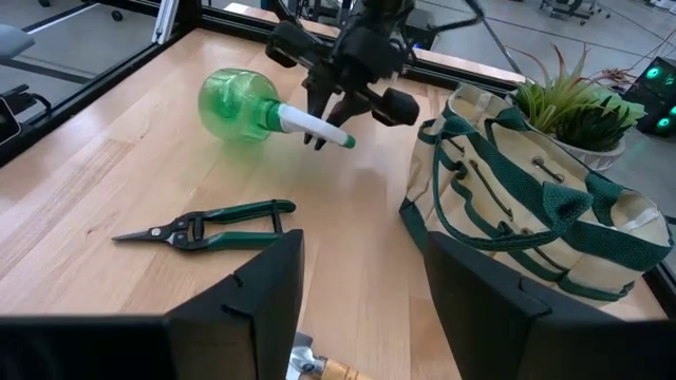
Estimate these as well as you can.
- the white pot at [599, 159] depth: 0.340 metres.
- hand lateral shift for the bag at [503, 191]: 0.104 metres right.
- axial distance tip to the bag: 0.126 metres.
